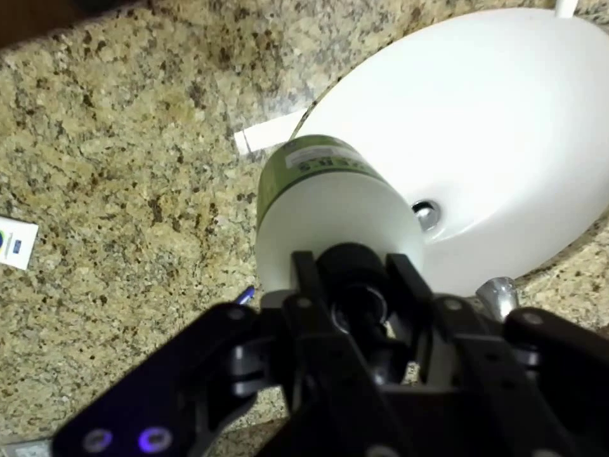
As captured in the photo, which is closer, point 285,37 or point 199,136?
point 285,37

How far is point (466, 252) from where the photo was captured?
0.591 meters

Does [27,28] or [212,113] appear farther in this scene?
[27,28]

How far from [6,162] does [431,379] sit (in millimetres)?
473

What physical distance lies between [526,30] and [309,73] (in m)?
0.213

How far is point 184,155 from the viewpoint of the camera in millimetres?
470

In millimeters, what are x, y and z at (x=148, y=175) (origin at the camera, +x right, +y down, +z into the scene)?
(-163, -55, 474)

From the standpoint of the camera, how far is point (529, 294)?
62.3 cm

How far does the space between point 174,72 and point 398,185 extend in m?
0.267

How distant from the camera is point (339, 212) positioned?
0.176 m

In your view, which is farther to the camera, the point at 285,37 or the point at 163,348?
the point at 285,37

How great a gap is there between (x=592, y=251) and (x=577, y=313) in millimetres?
97

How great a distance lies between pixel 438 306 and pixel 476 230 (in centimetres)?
48.0

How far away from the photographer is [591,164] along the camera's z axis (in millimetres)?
564

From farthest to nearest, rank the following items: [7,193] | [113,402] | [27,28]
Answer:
[27,28] → [7,193] → [113,402]

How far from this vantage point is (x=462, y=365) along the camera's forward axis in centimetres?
9.9

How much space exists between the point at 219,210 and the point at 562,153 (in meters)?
0.391

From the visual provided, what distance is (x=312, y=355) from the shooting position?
0.317ft

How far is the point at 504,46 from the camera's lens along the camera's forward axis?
0.471m

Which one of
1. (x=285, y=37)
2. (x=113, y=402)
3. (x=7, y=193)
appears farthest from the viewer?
(x=7, y=193)

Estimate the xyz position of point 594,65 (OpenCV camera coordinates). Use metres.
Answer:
(0.293, -0.166, 0.497)

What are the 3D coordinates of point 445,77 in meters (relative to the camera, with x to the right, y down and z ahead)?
(0.139, -0.151, 0.477)

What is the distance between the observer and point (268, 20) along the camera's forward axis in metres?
0.423
